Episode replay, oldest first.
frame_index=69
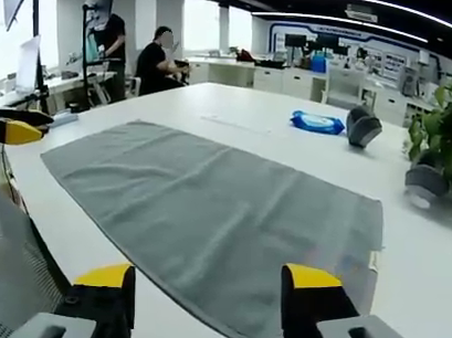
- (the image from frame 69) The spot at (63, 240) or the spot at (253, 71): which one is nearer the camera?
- the spot at (63, 240)
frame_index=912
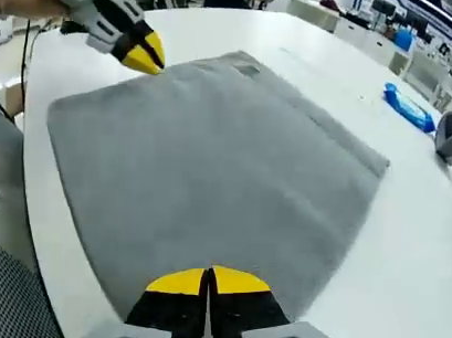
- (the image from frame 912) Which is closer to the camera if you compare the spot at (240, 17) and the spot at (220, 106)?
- the spot at (220, 106)
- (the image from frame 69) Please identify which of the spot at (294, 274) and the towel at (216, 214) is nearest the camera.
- the spot at (294, 274)
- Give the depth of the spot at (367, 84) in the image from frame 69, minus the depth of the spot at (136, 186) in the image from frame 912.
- 212.1 cm
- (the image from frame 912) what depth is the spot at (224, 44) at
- 46.7 cm
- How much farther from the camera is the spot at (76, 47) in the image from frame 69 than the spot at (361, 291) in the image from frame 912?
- 345.2 cm
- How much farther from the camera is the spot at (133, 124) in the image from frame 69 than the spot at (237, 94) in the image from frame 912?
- 34.5 cm
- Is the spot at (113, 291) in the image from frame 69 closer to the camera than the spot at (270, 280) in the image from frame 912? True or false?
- true
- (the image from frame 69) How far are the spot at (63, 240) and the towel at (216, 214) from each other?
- 22.6 cm
